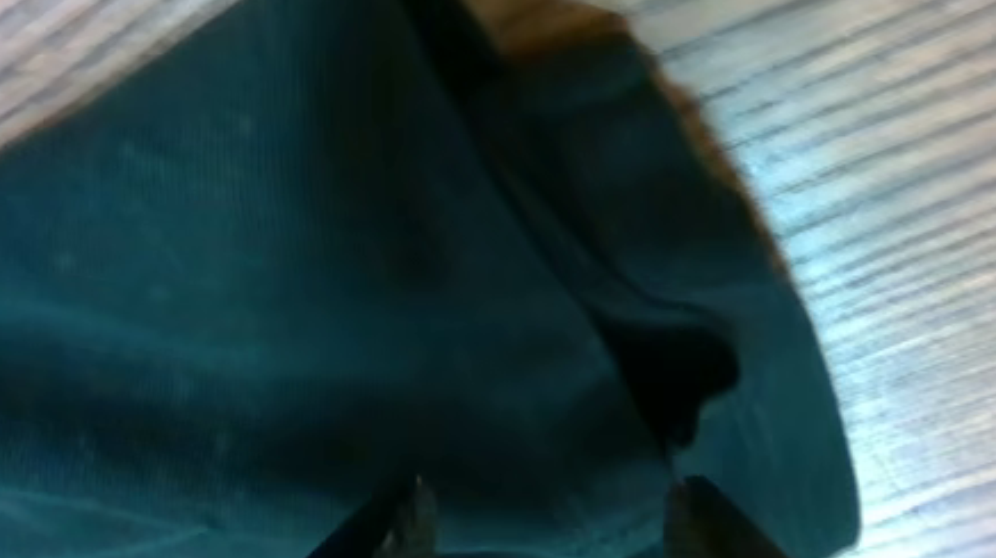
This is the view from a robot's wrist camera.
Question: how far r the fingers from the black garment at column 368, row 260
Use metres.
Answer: 0.054 metres away.

